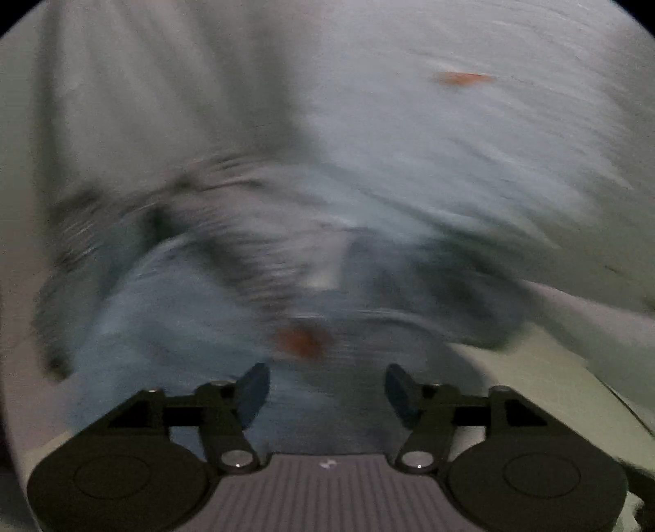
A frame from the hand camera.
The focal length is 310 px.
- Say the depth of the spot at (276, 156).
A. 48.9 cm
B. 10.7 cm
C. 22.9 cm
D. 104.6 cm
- A
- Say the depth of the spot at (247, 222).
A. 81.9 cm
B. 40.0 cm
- B
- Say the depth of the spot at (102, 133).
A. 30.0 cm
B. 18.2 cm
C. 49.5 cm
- A
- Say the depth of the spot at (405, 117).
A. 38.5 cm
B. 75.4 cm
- A
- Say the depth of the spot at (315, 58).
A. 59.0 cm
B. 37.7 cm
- B
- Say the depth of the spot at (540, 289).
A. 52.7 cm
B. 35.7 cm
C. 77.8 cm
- B
